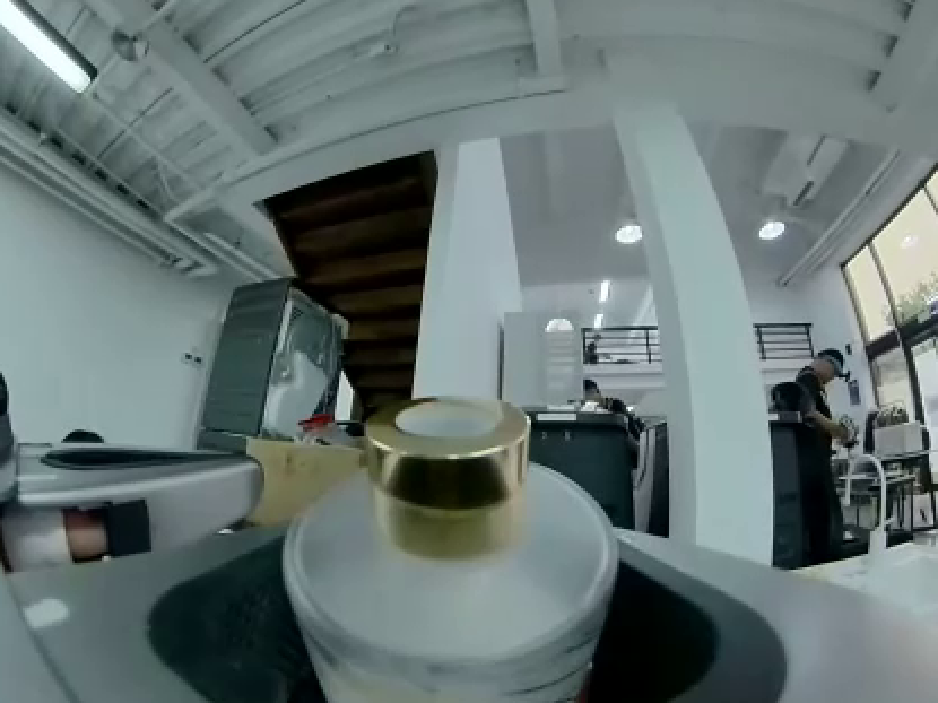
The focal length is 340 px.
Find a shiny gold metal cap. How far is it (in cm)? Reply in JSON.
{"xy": [446, 464], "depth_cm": 5.4}
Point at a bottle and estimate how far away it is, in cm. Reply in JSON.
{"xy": [450, 579], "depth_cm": 5.5}
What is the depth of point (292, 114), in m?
1.594
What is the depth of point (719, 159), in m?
3.636
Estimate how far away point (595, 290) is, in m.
6.000
